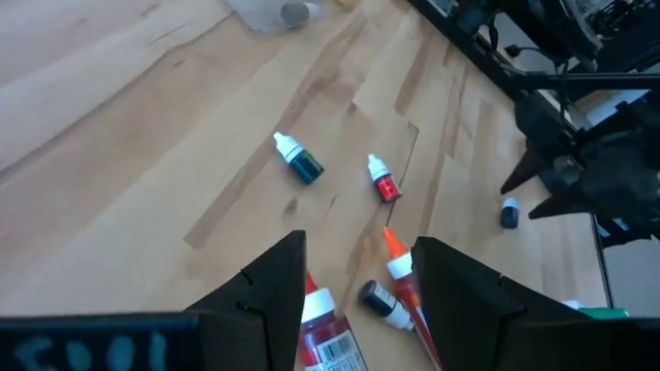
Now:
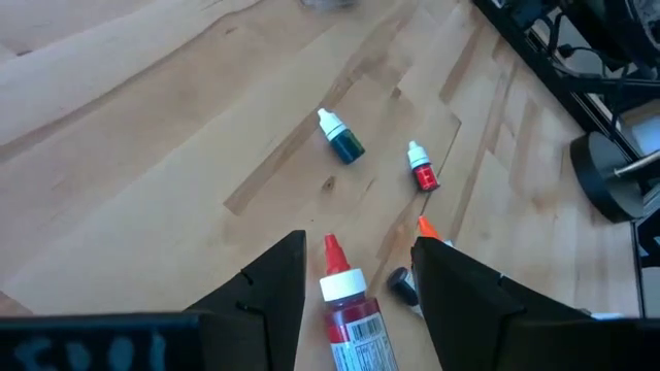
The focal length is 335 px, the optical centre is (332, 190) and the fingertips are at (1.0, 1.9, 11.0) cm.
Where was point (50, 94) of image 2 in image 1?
out of view
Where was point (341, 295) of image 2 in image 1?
[311, 317]
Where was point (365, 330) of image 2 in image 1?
[336, 349]
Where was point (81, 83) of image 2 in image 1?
[22, 133]
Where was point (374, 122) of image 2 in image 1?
[332, 139]
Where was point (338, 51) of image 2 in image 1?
[290, 72]
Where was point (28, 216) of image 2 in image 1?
out of view
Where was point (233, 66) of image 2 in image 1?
[183, 99]
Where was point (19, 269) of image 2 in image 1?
out of view
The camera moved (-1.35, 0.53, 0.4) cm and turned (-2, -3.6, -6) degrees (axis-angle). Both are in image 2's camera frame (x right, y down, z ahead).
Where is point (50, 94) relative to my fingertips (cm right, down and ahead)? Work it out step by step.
Match in image 1: out of view, so can't triangulate
Depth by eye ≈ 17.3 cm
Right of the camera ≈ -14.8 cm
Down from the camera ≈ -5.0 cm
From the fingertips = (right, down, depth) - fingertips = (-14.8, -5.0, 17.3) - (1.0, 1.9, 11.0) = (-15.8, -6.9, 6.3) cm
Is that point where the fingertips would close? no
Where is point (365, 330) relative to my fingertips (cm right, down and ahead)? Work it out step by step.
Match in image 1: (336, 349)
Lens distortion: small
Without the rotation = (336, 349) rotated by (2, 3.6, 6) degrees = (341, 336)
Disparity in x = 341 - 365 = -24 px
Pixels from centre = 341 - 332 = 9 px
Depth = (focal length * move right - pixels from centre * move ahead) / disparity = (335 * (-1.35) - 9 * 0.4) / (-24) = (-452.25 - 3.6) / (-24) = -455.85 / (-24) = 19.0 cm
Right of the camera = (x - centre x) * depth / focal length = (365 - 332) * 19.0 / 335 = 1.9 cm
Down from the camera = (y - centre y) * depth / focal length = (330 - 190) * 19.0 / 335 = 7.9 cm
From the fingertips = (right, down, depth) - fingertips = (1.9, 7.9, 19.0) - (1.0, 1.9, 11.0) = (0.9, 6.0, 8.0) cm
Is that point where the fingertips would close? no
